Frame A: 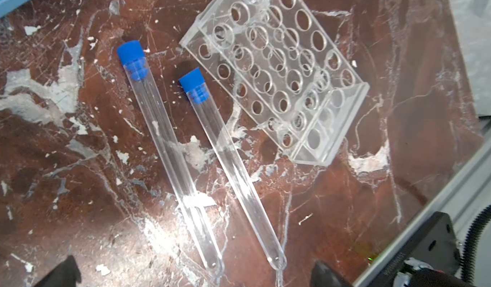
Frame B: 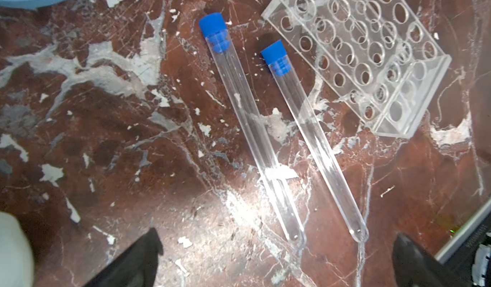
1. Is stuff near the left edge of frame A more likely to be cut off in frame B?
No.
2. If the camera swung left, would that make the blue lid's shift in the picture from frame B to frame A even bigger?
No.
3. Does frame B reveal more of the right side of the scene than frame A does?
No.
